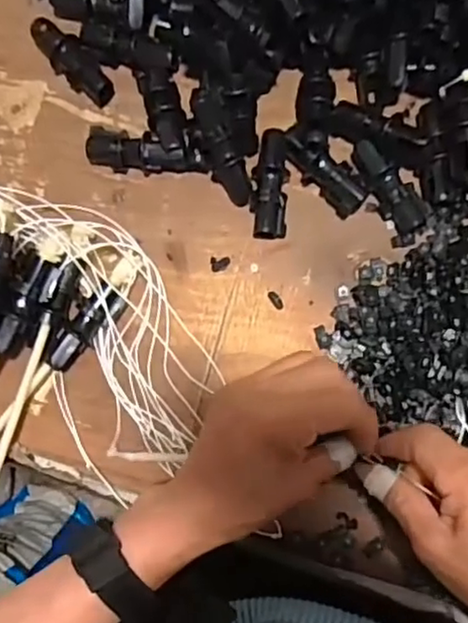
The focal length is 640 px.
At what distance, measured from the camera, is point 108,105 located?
0.476m

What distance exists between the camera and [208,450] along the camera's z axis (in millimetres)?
321

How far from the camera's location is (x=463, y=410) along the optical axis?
39.6 cm

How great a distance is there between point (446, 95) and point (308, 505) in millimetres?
271

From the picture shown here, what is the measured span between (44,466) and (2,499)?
2.261ft

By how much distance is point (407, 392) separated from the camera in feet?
1.333

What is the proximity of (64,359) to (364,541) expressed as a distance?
22.9cm

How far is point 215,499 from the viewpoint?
31.2cm

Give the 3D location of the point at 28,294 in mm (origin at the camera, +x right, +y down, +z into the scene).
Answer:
(-129, -7, 406)

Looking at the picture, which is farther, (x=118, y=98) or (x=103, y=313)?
(x=118, y=98)

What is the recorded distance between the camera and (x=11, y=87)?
484mm

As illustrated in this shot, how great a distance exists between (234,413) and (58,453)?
0.167 metres

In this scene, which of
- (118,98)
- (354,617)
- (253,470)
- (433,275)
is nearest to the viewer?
(253,470)

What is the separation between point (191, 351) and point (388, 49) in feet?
0.734

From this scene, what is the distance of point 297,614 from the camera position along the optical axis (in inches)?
14.44

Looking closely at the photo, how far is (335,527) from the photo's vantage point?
15.71 inches

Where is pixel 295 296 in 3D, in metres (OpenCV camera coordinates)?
(0.041, -0.005, 0.438)

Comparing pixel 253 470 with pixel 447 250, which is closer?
pixel 253 470

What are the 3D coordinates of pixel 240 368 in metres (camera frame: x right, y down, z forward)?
(0.004, 0.042, 0.428)

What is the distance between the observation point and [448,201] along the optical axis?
426mm

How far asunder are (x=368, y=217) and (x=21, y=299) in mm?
232

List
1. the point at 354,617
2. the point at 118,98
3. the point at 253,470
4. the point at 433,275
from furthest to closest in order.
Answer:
the point at 118,98
the point at 433,275
the point at 354,617
the point at 253,470
